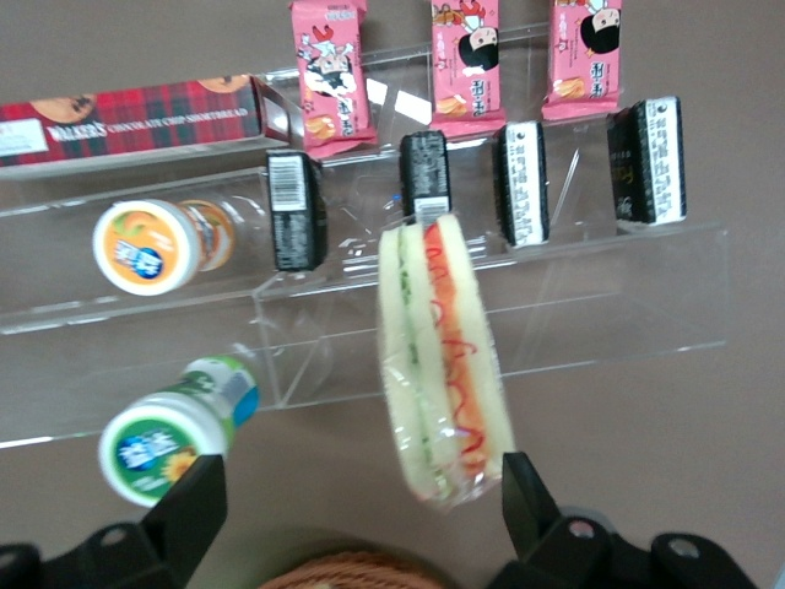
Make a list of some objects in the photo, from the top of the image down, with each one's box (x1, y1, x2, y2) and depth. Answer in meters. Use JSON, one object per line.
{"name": "pink snack bag", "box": [542, 0, 622, 120], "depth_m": 0.342}
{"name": "pink snack bag", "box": [289, 0, 377, 158], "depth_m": 0.349}
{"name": "pink snack bag", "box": [431, 0, 505, 137], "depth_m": 0.348}
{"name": "clear acrylic display stand", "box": [0, 25, 729, 448], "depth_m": 0.307}
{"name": "red plaid cookie box", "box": [0, 75, 287, 168], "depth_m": 0.309}
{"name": "black snack package", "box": [607, 97, 687, 227], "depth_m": 0.282}
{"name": "black snack package", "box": [493, 121, 550, 248], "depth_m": 0.285}
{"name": "black snack package", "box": [400, 130, 451, 227], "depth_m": 0.288}
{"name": "black snack package", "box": [267, 150, 327, 271], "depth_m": 0.291}
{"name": "orange white plastic bottle", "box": [93, 199, 236, 296], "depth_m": 0.268}
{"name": "wrapped sandwich", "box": [379, 215, 515, 509], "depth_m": 0.211}
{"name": "green white plastic bottle", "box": [98, 356, 259, 507], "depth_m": 0.225}

